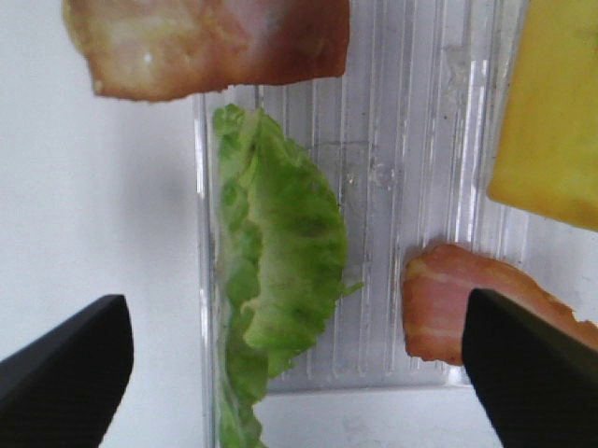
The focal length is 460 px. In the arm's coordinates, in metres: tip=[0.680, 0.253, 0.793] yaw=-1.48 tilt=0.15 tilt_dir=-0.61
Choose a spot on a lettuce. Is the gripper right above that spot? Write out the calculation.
Lettuce: at (283, 232)
Where the gripper would land: (280, 250)
Gap right in the image ≈ 0.001 m
Gap up in the image ≈ 0.007 m
Image right, in the arm's axes = (cos(yaw), sin(yaw)) = (cos(-1.48), sin(-1.48)) = (0.091, -0.996)
Image up, in the arm's axes = (-sin(yaw), cos(yaw)) = (0.996, 0.091)
Move = gap right * image right + gap up * image up = 0.001 * (0.091, -0.996) + 0.007 * (0.996, 0.091) = (0.007, 0.000) m
Goal = tip + move = (0.680, 0.253) + (0.007, 0.000) = (0.687, 0.253) m
Distance to move = sqrt(0.007^2 + 0.000^2) = 0.007 m
Lined up (within 0.02 m)? 0.007 < 0.02, so yes
